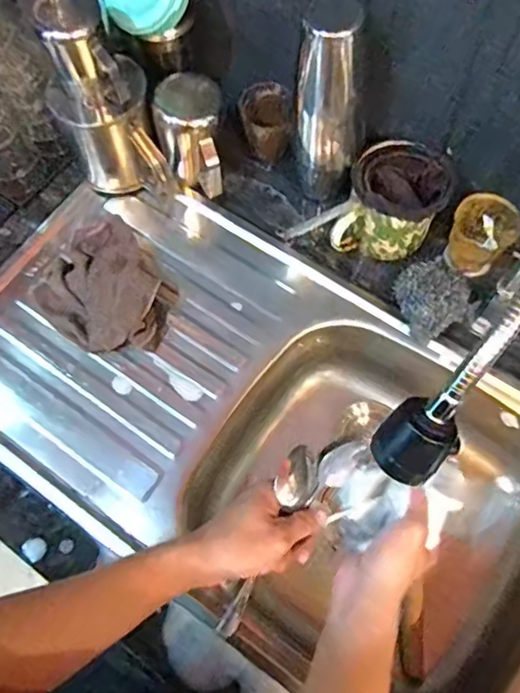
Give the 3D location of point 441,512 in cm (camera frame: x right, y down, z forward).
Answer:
(16.0, 14.6, 51.6)

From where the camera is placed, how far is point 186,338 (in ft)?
2.251

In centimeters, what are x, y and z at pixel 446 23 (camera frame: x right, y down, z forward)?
(17.1, -29.6, 53.3)

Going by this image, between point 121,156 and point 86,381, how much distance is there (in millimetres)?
288

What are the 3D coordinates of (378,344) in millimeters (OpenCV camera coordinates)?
(150, -2, 739)

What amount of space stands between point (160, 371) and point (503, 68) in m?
0.459

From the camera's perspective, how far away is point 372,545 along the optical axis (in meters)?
0.499

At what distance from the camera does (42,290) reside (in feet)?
2.262

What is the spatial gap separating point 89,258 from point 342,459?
1.266 feet

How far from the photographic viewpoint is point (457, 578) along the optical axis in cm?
68.7

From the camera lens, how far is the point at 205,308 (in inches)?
27.48

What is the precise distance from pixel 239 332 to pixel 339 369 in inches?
5.75

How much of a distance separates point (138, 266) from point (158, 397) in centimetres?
15.6

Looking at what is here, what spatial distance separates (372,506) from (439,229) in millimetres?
379

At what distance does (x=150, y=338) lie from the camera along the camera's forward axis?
670mm

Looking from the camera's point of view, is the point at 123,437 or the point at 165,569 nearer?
the point at 165,569

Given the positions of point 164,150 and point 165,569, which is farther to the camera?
point 164,150

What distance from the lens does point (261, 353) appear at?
68.2cm

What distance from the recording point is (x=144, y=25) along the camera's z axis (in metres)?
0.653

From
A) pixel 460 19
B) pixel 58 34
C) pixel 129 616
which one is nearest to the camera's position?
pixel 129 616

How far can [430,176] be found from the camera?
26.71 inches

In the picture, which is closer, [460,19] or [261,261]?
[460,19]

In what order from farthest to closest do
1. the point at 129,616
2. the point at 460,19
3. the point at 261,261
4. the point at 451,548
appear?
the point at 261,261 > the point at 451,548 > the point at 460,19 > the point at 129,616
